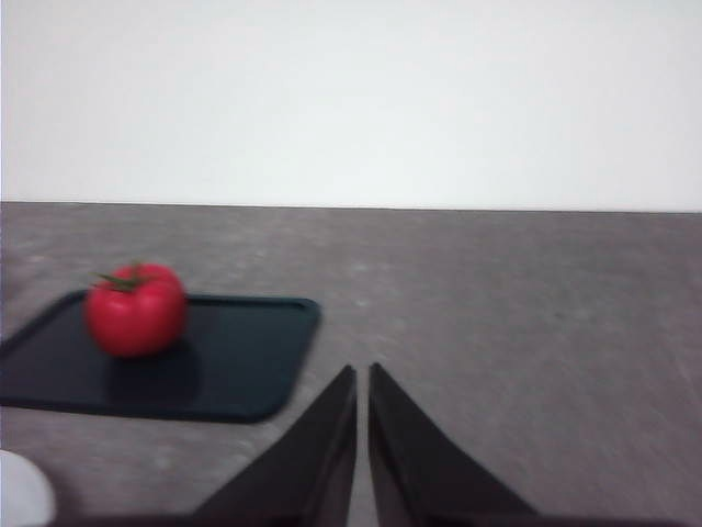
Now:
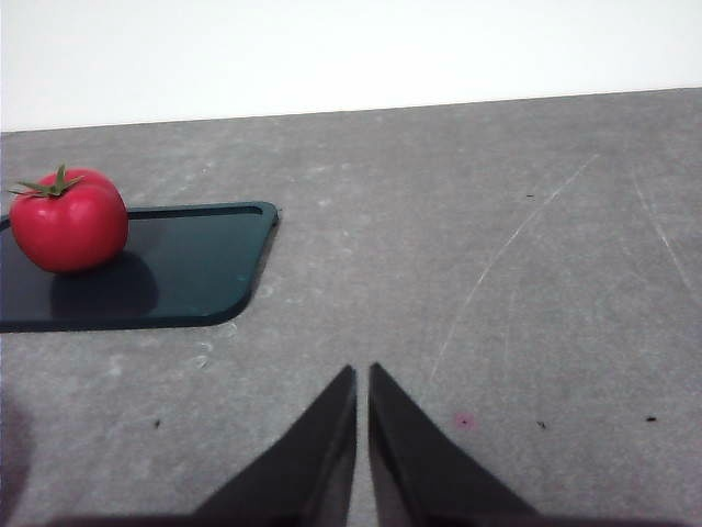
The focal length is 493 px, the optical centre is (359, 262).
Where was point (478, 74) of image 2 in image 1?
[514, 184]
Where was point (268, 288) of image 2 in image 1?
[306, 389]
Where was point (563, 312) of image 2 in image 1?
[584, 446]
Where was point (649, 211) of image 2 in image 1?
[674, 344]
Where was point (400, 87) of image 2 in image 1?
[440, 191]
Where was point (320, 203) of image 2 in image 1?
[360, 304]
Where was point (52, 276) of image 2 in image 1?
[110, 359]
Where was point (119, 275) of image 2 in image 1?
[172, 363]
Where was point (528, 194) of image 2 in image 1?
[556, 314]
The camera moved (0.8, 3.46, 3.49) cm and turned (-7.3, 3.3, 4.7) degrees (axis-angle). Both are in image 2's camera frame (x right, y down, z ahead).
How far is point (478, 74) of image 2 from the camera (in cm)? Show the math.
In image 1: (514, 184)
Lens distortion: small
Corrected for the turn = (514, 184) rotated by (7.3, -3.3, -4.7) degrees = (478, 108)
Disparity in y = 108 - 74 = 34 px
Pixels from centre = 108 - 262 = -154 px
Depth = (focal length * move down - pixels from centre * move ahead) / disparity = (493 * 3.46 - (-154) * 3.49) / 34 = (1705.78 - (-537.46)) / 34 = 2243.24 / 34 = 66.0 cm
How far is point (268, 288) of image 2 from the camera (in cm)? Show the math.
In image 1: (306, 389)
Lens distortion: small
Corrected for the turn = (306, 389) rotated by (7.3, -3.3, -4.7) degrees = (287, 329)
Disparity in y = 329 - 288 = 41 px
Pixels from centre = 329 - 262 = 67 px
Depth = (focal length * move down - pixels from centre * move ahead) / disparity = (493 * 3.46 - 67 * 3.49) / 41 = (1705.78 - 233.83) / 41 = 1471.95 / 41 = 35.9 cm
